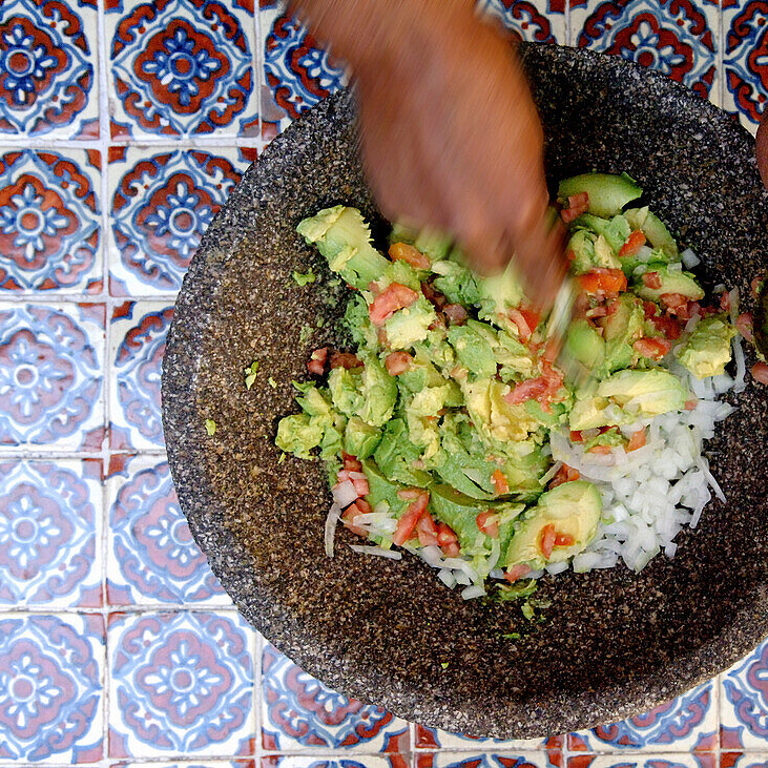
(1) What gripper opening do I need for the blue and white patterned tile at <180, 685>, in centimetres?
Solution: 11.2 cm.
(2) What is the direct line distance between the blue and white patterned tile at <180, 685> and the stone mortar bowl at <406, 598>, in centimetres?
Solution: 21.0 cm.
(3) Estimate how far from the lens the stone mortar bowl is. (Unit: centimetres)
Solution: 79.7 cm.
